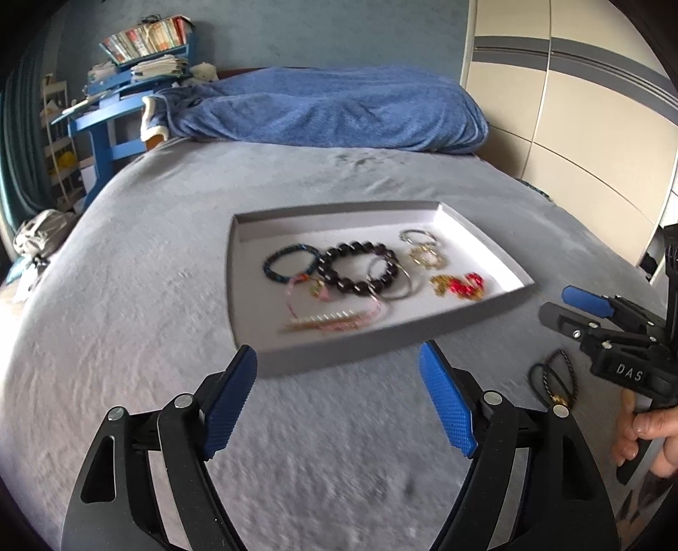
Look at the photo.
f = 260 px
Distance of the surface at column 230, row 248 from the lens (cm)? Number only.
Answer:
23.4
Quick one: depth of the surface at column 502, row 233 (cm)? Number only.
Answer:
39.8
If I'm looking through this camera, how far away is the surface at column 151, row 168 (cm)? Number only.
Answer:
48.0
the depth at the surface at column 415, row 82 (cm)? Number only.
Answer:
87.4
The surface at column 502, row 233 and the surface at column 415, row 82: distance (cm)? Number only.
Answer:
92.3
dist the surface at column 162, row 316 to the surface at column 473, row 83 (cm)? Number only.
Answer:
228.1
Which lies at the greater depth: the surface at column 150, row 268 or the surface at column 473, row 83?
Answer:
surface at column 473, row 83
